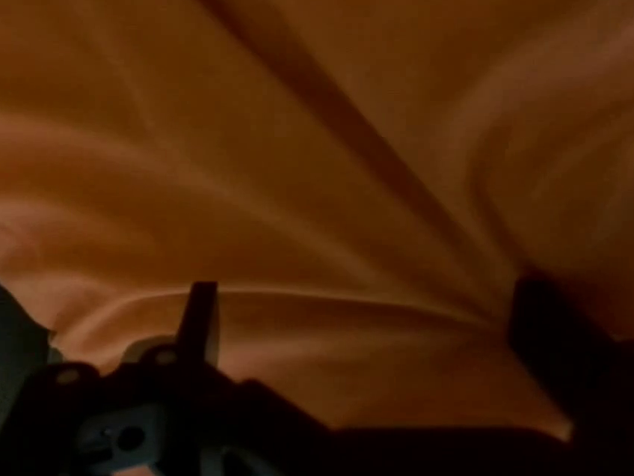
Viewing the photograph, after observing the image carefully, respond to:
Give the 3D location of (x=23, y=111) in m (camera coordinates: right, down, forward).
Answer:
(-0.091, -0.039, 0.161)

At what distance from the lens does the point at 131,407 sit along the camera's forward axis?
0.354ft

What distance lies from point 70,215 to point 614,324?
0.158 meters

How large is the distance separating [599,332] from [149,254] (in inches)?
4.89

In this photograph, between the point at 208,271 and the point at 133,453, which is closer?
the point at 133,453

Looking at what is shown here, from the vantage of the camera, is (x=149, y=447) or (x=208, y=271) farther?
(x=208, y=271)

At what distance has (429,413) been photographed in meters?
0.166

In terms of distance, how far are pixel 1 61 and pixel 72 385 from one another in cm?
11.5

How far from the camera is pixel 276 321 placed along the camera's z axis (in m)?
0.170

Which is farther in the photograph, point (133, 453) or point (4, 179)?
point (4, 179)

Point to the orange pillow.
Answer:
(247, 174)

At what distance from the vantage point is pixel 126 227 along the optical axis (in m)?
0.169

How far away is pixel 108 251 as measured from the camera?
0.559 ft

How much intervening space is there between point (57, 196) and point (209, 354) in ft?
0.261

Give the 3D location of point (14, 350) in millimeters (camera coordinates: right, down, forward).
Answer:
(-259, 97, 450)

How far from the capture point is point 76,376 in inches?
4.06

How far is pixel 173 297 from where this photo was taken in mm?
171

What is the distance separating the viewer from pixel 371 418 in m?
0.169
